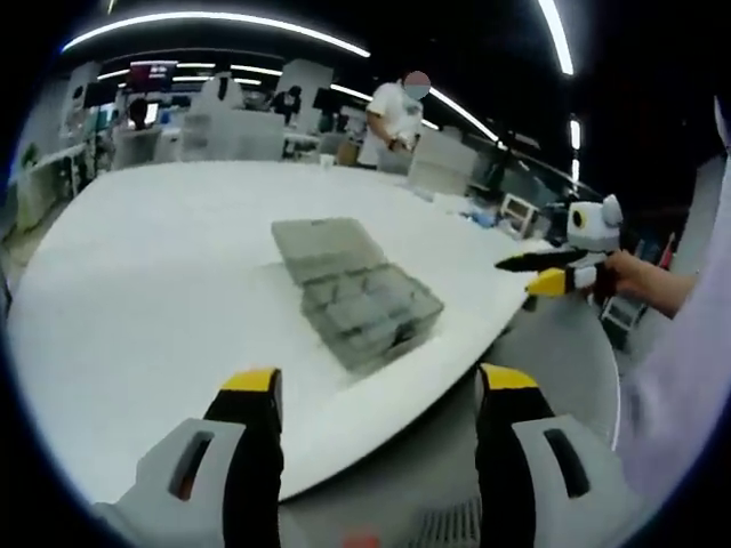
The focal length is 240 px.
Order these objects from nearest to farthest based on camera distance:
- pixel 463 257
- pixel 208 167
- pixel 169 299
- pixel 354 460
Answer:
pixel 354 460 < pixel 169 299 < pixel 463 257 < pixel 208 167

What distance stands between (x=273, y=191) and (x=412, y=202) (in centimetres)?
59.9

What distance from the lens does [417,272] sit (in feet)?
1.628

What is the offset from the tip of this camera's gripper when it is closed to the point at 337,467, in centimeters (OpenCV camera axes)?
(-2.9, 12.3, 2.9)

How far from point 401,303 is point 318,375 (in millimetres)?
140

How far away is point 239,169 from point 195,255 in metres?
0.680

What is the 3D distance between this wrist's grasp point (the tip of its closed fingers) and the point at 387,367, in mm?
163

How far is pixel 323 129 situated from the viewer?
337.4cm

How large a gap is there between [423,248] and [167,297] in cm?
56.0

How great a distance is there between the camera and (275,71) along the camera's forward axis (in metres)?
3.694

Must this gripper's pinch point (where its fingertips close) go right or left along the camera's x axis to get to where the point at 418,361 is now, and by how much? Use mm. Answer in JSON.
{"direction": "right", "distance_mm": 58}

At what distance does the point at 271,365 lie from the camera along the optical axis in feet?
0.735

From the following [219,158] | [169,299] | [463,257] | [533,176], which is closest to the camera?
[169,299]

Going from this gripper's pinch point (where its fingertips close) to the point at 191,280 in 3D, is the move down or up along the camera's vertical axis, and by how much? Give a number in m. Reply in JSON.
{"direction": "up", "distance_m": 0.029}

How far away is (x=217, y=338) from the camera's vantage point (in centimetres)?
22.4

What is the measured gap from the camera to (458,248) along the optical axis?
0.704 metres

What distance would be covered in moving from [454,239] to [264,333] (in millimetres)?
662

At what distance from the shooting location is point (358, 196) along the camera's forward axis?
87.0 centimetres

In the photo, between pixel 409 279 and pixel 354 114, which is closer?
pixel 409 279

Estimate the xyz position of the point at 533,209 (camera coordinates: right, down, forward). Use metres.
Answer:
(0.897, -0.316, 1.133)

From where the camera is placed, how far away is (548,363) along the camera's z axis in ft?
0.708

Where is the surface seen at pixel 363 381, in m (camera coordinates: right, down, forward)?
(-0.012, 0.127, 0.244)

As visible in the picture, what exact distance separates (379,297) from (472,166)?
1.651 metres

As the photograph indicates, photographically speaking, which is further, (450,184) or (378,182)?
(450,184)

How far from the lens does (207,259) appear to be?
0.328m

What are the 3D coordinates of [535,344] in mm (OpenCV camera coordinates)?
(225, 111, 274)

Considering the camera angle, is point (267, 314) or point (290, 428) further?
point (267, 314)
